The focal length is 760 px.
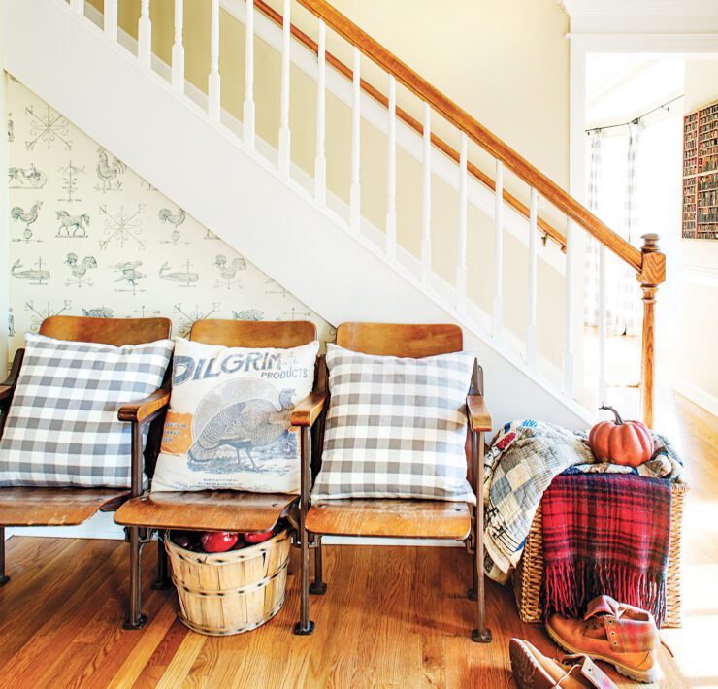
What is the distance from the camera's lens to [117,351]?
104 inches

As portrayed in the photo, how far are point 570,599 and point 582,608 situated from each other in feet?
0.16

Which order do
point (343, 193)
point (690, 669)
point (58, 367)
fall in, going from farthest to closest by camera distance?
point (343, 193), point (58, 367), point (690, 669)

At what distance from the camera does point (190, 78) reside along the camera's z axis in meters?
4.02

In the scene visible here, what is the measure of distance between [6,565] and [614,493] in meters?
2.11

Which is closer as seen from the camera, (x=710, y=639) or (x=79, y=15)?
(x=710, y=639)

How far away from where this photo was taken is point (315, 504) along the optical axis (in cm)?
229

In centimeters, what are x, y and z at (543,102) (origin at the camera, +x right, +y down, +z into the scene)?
(100, -131, 411)

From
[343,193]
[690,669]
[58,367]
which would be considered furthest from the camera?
[343,193]

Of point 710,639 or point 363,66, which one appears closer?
point 710,639

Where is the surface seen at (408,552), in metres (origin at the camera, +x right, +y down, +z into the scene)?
(0.19, 0.80, 2.90)

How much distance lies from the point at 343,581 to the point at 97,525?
103cm

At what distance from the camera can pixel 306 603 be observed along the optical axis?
7.50 ft

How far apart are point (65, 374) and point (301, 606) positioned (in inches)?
43.4

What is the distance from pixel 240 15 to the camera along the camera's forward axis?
385 centimetres

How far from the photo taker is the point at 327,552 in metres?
2.89

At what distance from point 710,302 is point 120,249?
414cm

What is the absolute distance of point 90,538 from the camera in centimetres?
297

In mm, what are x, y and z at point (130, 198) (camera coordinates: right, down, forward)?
(-853, -545, 2830)

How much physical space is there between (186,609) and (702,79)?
4.94 metres

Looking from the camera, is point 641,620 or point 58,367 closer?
point 641,620

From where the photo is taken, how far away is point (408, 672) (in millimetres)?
2086

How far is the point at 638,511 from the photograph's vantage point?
2277mm
